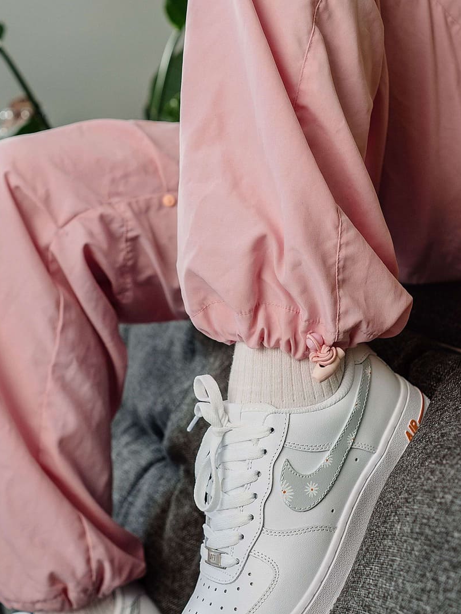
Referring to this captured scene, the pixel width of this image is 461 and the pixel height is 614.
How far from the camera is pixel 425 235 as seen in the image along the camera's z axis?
0.79 metres

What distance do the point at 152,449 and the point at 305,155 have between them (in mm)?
723

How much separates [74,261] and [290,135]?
1.03 ft

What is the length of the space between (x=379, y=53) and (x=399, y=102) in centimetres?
11

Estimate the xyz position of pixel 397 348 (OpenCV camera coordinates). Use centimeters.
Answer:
(15, 4, 77)

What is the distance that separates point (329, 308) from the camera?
549 mm

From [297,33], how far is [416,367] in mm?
303

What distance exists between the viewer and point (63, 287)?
2.61ft

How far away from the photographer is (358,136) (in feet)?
1.94

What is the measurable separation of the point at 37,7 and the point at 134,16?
283mm

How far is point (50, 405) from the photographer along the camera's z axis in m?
0.78

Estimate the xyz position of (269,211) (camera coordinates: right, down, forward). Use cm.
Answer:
(2, -6, 56)

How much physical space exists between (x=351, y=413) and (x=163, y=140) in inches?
14.8

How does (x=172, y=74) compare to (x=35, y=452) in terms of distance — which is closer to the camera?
(x=35, y=452)

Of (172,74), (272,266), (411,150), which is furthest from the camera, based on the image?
(172,74)

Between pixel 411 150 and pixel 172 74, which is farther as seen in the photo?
pixel 172 74

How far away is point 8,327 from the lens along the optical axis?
2.57 ft

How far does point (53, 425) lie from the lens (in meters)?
0.77

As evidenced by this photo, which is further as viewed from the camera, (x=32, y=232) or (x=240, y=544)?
(x=32, y=232)

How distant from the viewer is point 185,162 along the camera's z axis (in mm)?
578

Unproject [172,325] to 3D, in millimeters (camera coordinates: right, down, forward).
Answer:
(-86, 26, 1322)

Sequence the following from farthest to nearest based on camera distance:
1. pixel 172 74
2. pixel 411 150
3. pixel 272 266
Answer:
pixel 172 74
pixel 411 150
pixel 272 266

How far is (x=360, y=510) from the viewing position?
598 mm
